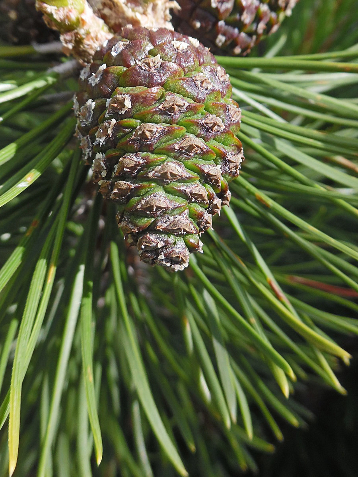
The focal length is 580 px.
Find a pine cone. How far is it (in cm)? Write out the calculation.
Pixel: (160, 139)
Opposite edges: (143, 28), (179, 269)
Span in pixels = sqrt((179 - 143)**2 + (269 - 28)**2) = 244 px
Actual span ~ 4.2 cm
Depth = focal length * actual span / span in pixels = 580 * 4.2 / 244 = 10.0 cm
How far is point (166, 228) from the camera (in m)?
0.100
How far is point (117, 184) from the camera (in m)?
0.101
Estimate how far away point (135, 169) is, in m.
0.099
